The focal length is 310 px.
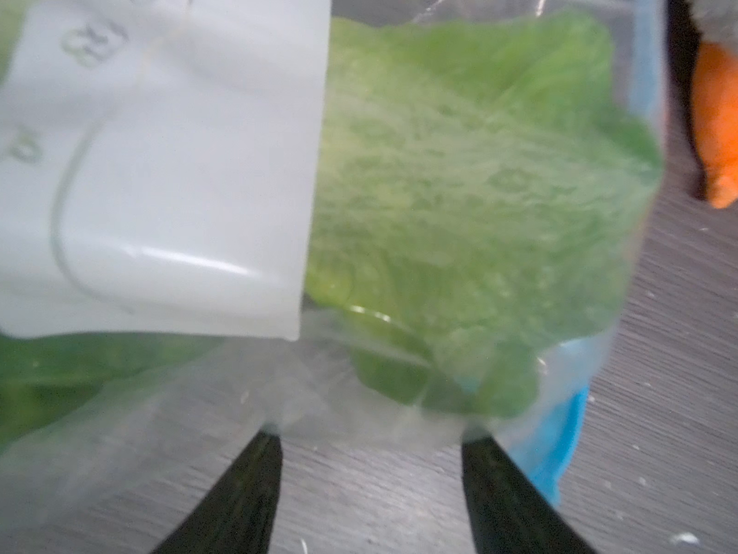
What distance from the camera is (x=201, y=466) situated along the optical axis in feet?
0.488

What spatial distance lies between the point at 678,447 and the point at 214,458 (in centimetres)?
25.1

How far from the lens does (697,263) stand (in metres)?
0.187

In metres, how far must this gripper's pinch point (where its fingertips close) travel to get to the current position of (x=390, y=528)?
0.095

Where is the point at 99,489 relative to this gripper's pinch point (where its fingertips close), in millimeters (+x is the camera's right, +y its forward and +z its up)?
(-121, 45, -43)

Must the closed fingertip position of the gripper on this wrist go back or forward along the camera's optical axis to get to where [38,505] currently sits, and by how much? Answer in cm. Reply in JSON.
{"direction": "forward", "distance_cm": 4.2}

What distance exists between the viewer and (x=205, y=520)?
2.42 inches

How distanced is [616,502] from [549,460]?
47 millimetres

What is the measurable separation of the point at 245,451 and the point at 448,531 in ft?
0.446

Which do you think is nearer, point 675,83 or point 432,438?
point 432,438

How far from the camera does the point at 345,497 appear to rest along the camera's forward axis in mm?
157

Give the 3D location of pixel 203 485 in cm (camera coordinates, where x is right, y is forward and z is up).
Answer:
(-7.9, 14.9, -9.3)

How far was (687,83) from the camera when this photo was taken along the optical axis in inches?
7.49

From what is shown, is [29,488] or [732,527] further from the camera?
[732,527]

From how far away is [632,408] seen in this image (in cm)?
17.8

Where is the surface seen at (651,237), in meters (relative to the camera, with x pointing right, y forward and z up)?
(0.167, 0.184, 0.022)

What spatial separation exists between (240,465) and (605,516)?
20.3 centimetres

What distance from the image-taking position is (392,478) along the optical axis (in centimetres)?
16.1

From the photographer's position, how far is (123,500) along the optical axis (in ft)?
0.473

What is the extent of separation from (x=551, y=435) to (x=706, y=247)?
0.476 feet

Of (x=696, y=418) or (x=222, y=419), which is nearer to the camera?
(x=222, y=419)

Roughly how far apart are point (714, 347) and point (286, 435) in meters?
0.250

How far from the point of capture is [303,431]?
0.505 feet

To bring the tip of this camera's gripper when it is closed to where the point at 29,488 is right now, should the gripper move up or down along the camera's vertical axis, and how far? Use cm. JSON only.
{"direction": "down", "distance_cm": 3.9}

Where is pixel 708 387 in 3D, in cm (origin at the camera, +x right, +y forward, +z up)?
(19.8, 18.5, -6.1)
